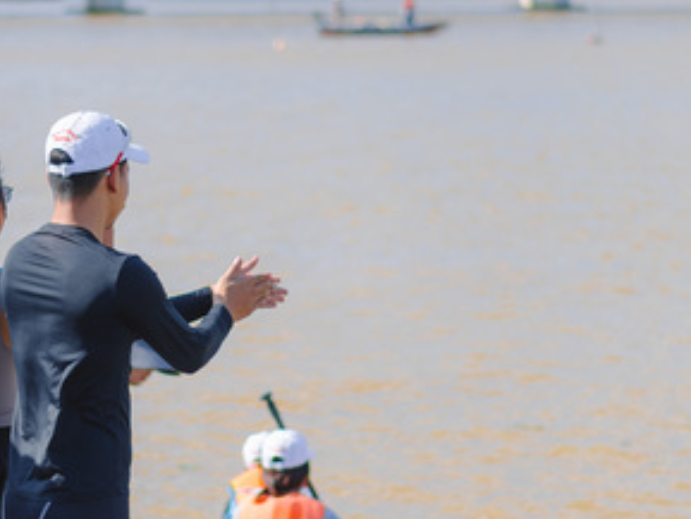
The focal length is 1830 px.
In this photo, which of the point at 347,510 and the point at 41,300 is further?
the point at 347,510

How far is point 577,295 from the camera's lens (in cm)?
1839

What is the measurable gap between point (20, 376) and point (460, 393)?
388 inches

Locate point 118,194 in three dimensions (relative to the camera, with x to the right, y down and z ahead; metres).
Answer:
(-0.54, -0.15, 4.30)

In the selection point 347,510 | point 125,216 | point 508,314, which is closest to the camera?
point 347,510

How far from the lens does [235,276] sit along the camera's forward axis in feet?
14.1

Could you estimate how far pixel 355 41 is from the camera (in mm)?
72906

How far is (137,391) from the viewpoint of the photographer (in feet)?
44.4

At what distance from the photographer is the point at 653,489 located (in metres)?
11.4

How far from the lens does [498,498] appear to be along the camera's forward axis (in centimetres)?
1112

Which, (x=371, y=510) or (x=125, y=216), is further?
(x=125, y=216)

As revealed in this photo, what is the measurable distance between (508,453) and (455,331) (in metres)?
4.23

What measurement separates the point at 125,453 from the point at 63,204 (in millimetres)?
597

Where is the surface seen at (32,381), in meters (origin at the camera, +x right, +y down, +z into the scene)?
(-0.72, 0.28, 4.18)

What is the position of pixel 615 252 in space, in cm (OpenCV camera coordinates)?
(316, -9, 2144)

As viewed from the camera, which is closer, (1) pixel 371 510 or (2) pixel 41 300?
(2) pixel 41 300

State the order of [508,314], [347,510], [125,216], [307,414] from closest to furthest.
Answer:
[347,510] < [307,414] < [508,314] < [125,216]

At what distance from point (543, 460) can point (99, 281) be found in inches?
325

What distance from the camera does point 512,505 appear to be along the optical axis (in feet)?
36.1

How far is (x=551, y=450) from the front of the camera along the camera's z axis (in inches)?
482

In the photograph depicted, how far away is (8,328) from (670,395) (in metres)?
9.99

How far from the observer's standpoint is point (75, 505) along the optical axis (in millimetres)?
4158

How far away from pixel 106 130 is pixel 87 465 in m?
0.77
